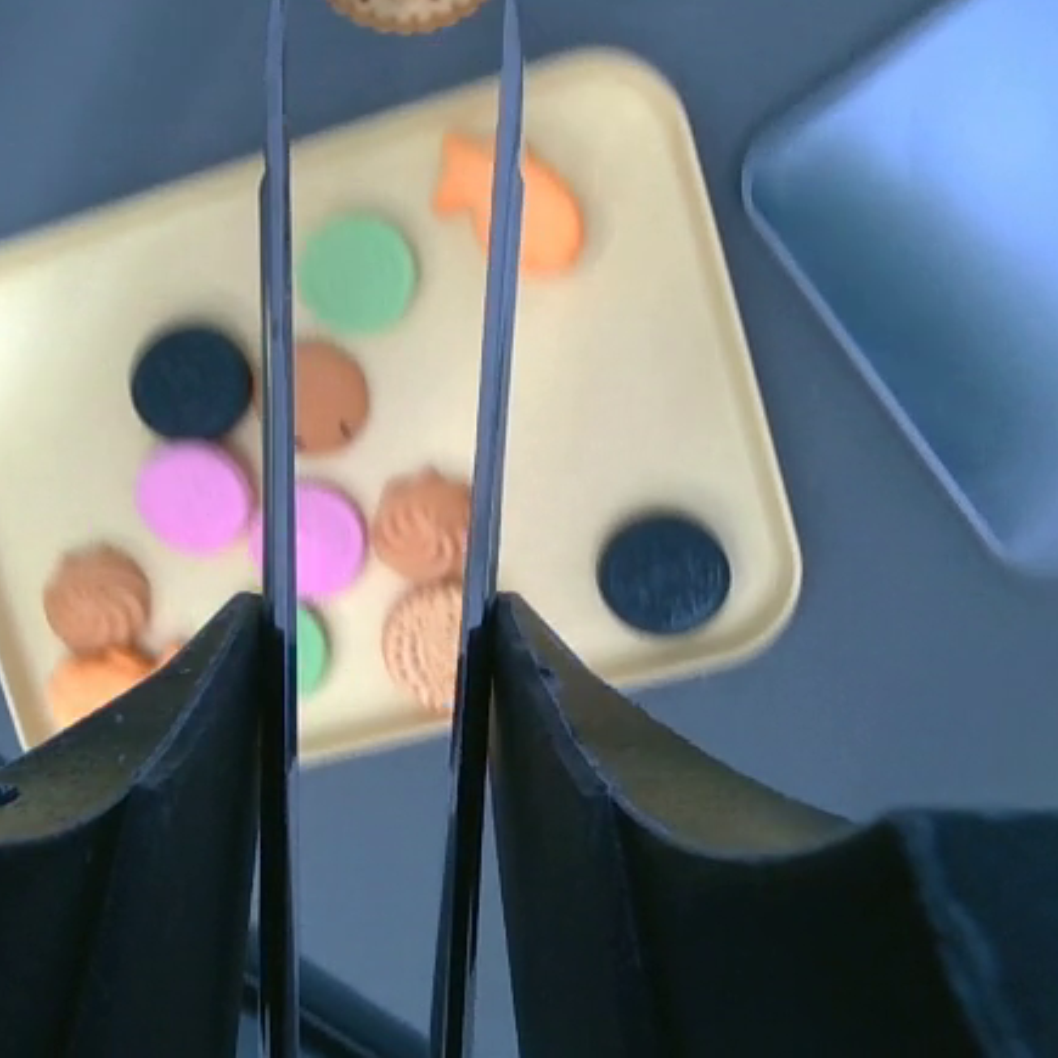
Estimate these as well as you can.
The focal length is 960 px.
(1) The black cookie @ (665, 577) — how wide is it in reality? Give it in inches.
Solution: Around 1.8 inches.
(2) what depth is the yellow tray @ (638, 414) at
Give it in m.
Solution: Around 0.350 metres.
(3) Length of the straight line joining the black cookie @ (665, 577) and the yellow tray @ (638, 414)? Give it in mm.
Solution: Around 60 millimetres.
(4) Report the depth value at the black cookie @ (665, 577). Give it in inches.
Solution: Around 13.5 inches.
